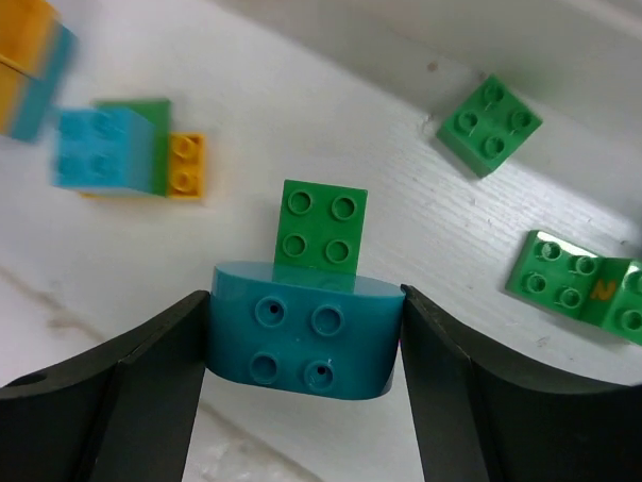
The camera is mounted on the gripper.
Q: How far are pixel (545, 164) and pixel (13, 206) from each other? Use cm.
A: 28 cm
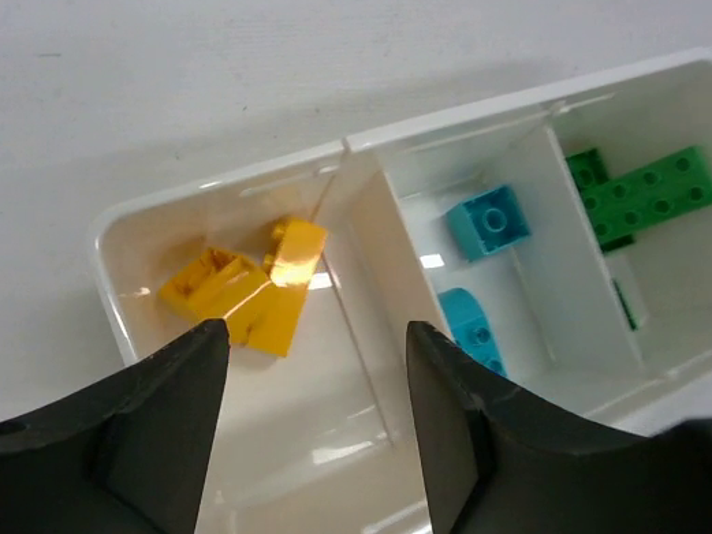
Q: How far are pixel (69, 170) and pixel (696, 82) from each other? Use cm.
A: 31 cm
